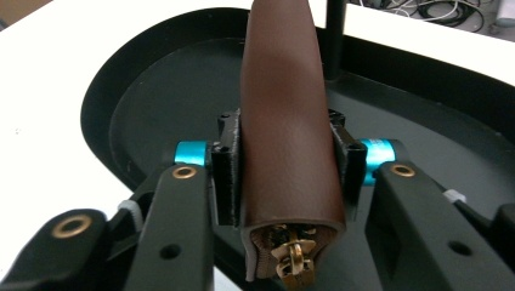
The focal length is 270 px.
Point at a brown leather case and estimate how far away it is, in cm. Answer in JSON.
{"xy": [290, 181], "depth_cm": 7.8}
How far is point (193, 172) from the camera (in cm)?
7.4
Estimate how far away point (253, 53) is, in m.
0.10
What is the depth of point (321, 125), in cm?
9.2
